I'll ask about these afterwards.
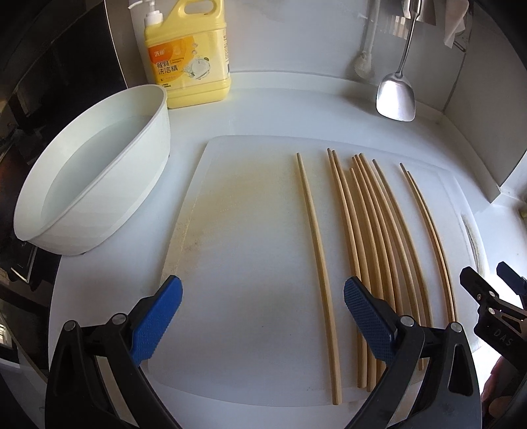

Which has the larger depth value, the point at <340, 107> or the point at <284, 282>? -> The point at <340, 107>.
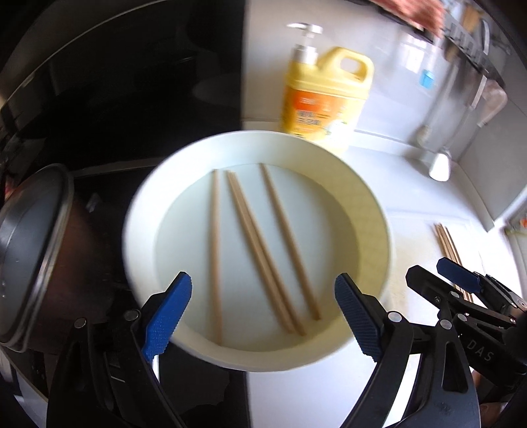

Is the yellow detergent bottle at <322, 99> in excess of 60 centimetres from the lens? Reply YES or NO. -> NO.
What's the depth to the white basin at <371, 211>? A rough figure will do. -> 23 centimetres.
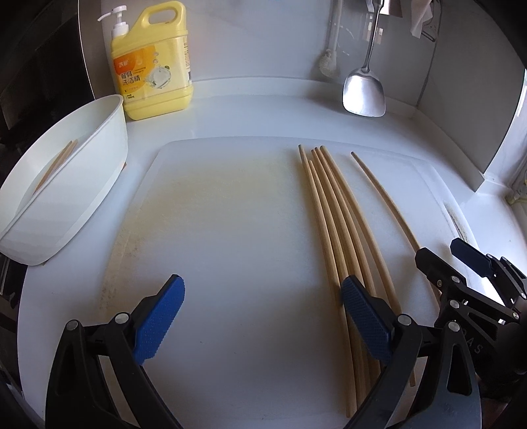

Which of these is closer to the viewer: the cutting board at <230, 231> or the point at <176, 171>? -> The cutting board at <230, 231>.
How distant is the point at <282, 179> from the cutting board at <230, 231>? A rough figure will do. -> 7 centimetres.
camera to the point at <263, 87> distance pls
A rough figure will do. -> 35 centimetres.
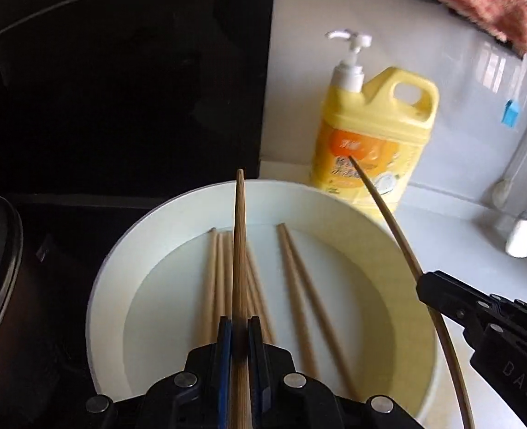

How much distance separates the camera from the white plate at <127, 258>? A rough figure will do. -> 23 centimetres.
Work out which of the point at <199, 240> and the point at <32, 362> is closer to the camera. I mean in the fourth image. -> The point at <32, 362>.
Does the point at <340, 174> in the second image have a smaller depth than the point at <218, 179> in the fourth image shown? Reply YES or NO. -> YES.
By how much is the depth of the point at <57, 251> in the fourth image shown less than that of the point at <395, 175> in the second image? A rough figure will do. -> 14 centimetres.
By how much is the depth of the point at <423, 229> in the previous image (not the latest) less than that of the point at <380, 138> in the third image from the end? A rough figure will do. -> 25 centimetres.
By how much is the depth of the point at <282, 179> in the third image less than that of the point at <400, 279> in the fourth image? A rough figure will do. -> 7 centimetres.
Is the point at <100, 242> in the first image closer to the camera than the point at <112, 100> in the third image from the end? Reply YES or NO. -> YES.
